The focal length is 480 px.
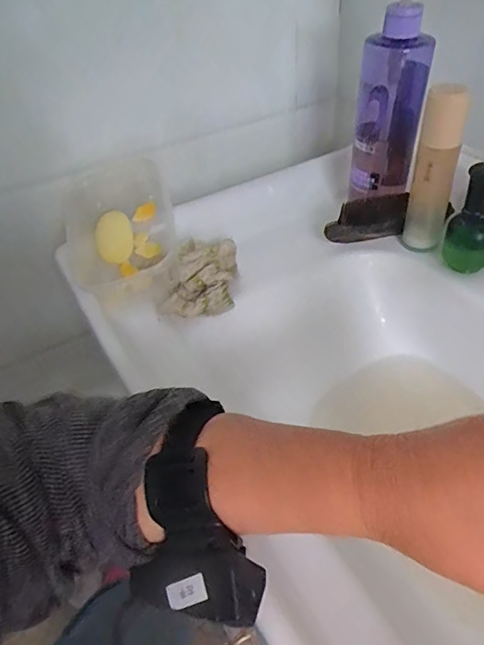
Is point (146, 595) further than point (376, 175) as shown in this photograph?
No

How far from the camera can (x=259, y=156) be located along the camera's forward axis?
711 millimetres

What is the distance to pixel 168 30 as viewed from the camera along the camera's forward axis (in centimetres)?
49.3

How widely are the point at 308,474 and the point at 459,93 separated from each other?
39.0cm

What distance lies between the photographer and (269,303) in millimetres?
518

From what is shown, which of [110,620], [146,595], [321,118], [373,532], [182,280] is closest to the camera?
[373,532]

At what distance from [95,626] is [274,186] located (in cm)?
56.2

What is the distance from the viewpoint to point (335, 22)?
0.647 m

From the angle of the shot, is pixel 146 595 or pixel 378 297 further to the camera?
pixel 378 297

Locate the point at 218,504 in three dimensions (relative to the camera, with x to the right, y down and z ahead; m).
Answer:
(-0.012, 0.093, 0.246)

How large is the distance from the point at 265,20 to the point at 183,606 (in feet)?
2.053

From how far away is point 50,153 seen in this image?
52.7cm

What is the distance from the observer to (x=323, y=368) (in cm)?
55.6

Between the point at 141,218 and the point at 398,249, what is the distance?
0.294 m

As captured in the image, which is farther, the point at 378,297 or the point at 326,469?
the point at 378,297

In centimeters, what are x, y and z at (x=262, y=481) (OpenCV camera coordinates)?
(1.0, 8.0, 24.0)

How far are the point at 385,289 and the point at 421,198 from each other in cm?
10.5

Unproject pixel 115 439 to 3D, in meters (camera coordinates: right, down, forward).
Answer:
(-0.069, 0.064, 0.262)

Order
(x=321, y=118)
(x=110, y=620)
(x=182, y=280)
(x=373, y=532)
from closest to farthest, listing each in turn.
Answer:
(x=373, y=532)
(x=182, y=280)
(x=110, y=620)
(x=321, y=118)

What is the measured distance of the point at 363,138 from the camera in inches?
21.10

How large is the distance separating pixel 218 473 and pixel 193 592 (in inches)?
2.35

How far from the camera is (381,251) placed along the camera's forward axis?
54.6 centimetres

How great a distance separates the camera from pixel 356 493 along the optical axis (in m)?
0.228
